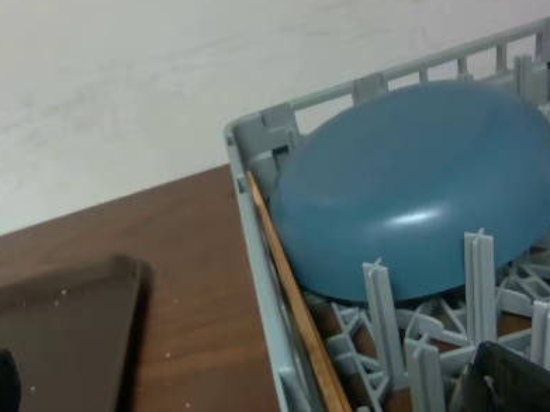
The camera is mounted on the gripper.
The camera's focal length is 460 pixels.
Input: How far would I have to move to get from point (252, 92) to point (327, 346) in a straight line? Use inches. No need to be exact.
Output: 15 inches
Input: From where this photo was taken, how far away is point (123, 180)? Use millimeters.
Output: 612 millimeters
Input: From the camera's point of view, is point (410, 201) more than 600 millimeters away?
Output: nope
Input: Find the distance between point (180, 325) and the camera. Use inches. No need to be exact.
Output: 14 inches
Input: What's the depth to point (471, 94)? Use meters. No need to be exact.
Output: 0.31 meters
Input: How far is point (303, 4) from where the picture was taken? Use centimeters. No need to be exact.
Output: 55 centimeters
